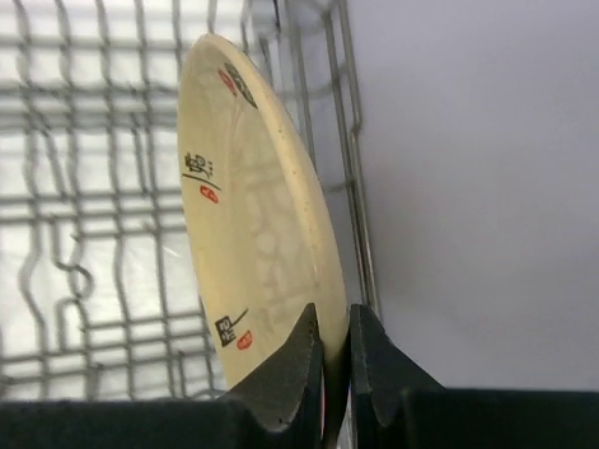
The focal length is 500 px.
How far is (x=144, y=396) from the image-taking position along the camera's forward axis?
1.263 feet

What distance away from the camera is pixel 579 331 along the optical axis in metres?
0.196

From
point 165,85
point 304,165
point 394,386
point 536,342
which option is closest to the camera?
point 394,386

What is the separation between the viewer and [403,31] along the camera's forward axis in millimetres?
309

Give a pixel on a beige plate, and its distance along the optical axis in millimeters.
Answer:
(252, 221), 210 millimeters

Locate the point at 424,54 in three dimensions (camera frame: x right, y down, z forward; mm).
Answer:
(73, -100, 289)

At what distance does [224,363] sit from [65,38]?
32.3 cm

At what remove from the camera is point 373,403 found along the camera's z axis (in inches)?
2.88

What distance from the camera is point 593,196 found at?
0.607 ft

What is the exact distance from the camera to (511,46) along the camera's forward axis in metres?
0.221

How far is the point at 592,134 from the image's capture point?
18.4 centimetres

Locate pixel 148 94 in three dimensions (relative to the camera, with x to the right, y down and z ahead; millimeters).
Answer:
(-124, -107, 425)

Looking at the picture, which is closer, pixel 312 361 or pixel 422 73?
pixel 312 361

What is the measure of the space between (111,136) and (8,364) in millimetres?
184

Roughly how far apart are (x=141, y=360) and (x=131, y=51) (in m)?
0.252

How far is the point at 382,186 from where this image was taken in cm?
35.1

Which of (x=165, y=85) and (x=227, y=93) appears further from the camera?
(x=165, y=85)

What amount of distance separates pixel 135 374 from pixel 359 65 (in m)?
0.287
